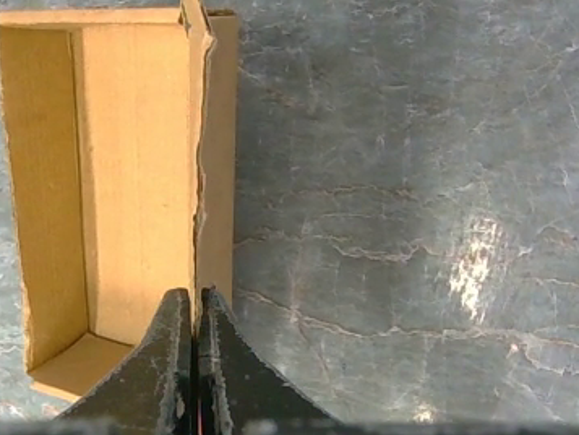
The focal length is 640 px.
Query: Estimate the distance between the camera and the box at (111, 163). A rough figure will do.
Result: 30 cm
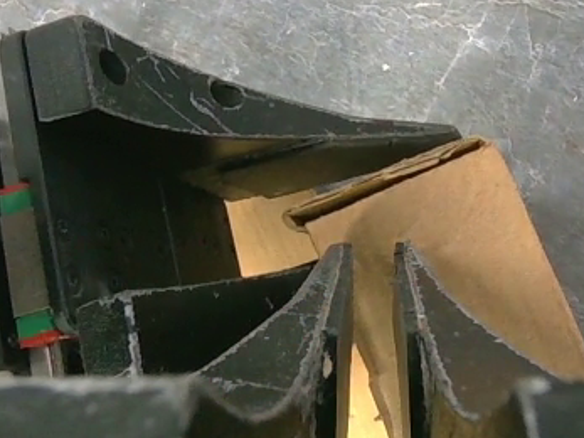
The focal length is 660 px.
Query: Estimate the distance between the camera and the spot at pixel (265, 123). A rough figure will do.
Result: 16 cm
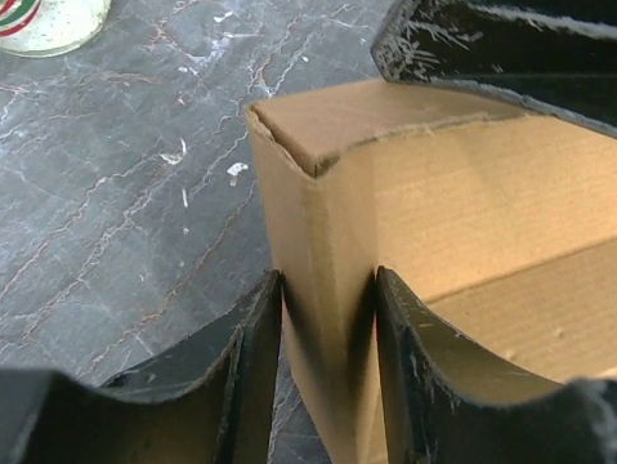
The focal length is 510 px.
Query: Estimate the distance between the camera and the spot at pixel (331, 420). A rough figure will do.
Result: 14 cm
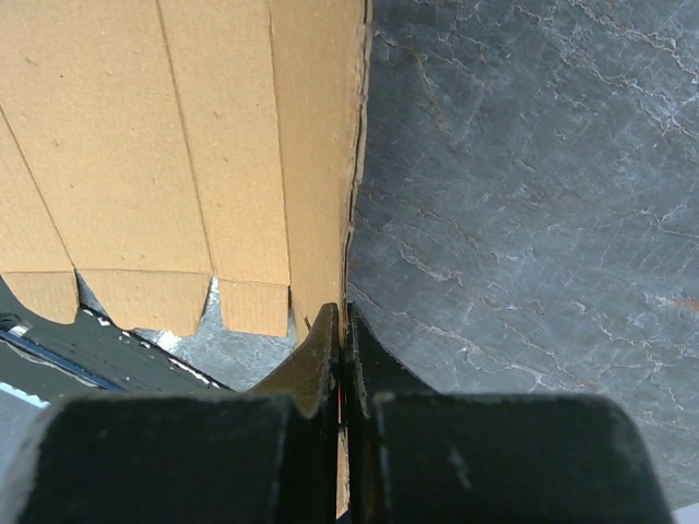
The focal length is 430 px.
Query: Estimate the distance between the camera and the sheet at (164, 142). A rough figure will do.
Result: 22 cm
